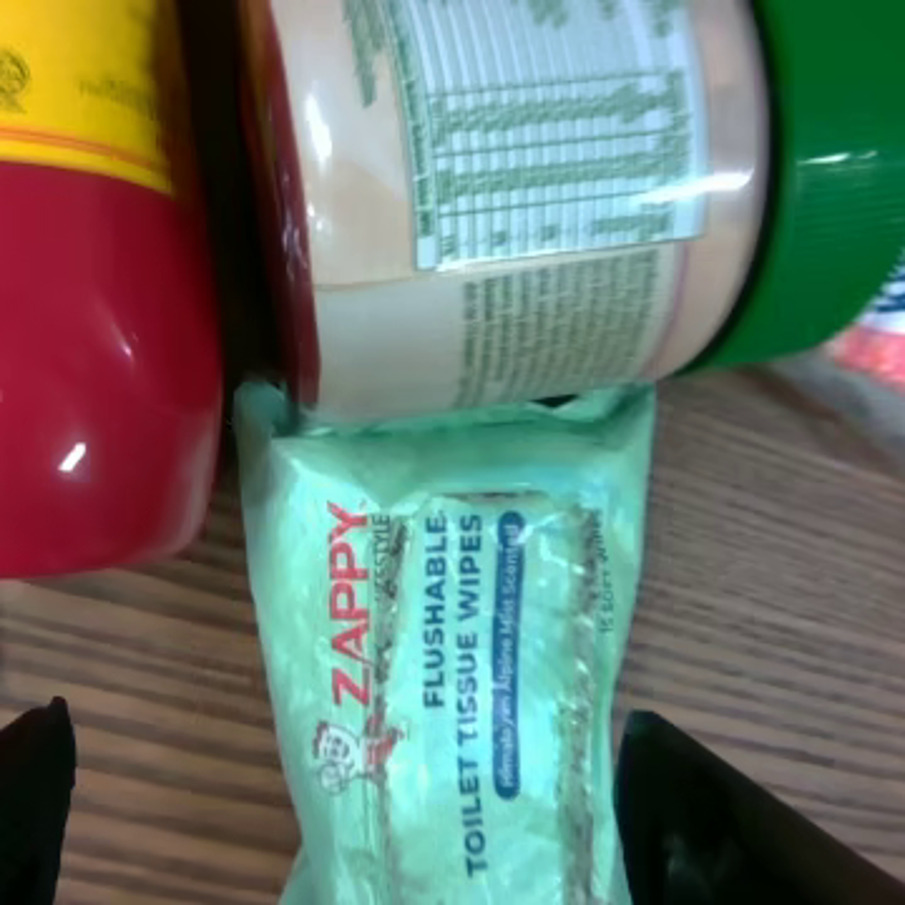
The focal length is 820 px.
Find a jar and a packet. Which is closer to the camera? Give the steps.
Jar: pixel (594, 184), depth ≈ 9.6 cm
Packet: pixel (443, 529), depth ≈ 13.2 cm
Comparison: 9.6 < 13.2
Answer: jar
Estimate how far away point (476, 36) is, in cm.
9.3
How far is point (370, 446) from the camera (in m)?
0.135
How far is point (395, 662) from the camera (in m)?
0.133
